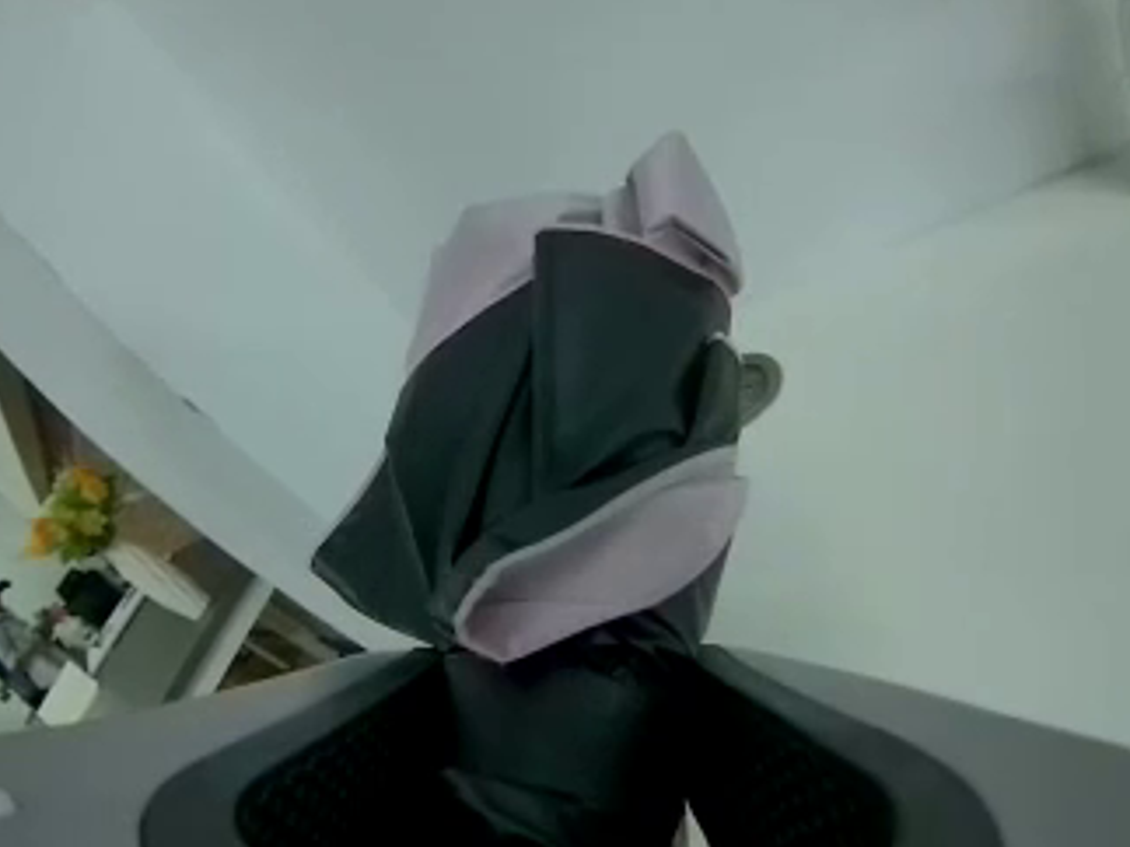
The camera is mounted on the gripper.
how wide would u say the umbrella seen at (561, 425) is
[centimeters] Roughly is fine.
8

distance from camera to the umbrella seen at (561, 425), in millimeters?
99

